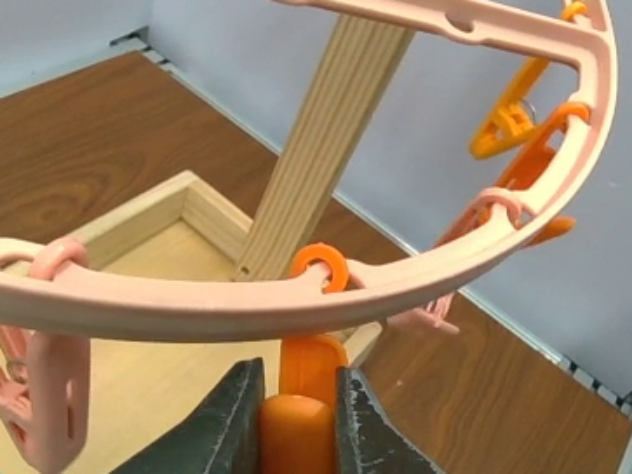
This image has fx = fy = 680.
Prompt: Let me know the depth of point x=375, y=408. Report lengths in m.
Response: 0.115

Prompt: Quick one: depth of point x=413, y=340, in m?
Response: 0.654

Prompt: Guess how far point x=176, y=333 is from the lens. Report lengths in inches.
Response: 5.0

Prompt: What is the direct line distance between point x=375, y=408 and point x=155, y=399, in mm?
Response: 442

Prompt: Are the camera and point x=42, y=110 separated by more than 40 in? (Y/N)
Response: N

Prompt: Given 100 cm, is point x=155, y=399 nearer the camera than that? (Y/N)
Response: Y

